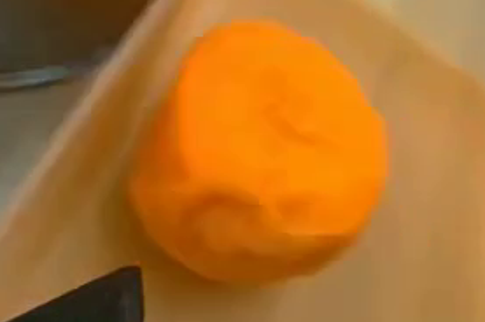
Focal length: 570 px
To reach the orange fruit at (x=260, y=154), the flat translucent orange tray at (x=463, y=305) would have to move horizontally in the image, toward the left.
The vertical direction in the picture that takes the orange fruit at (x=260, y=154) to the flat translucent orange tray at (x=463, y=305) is down.
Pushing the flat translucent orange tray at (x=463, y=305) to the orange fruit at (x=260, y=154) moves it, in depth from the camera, closer
